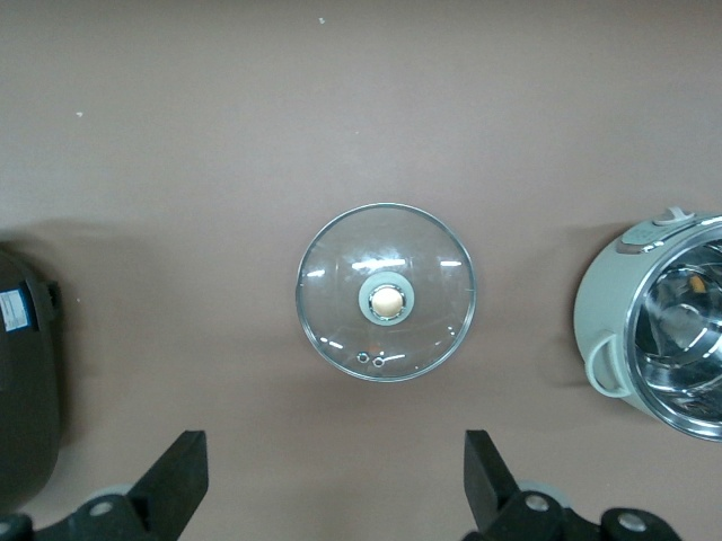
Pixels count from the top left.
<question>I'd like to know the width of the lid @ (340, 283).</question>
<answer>~0.241 meters</answer>
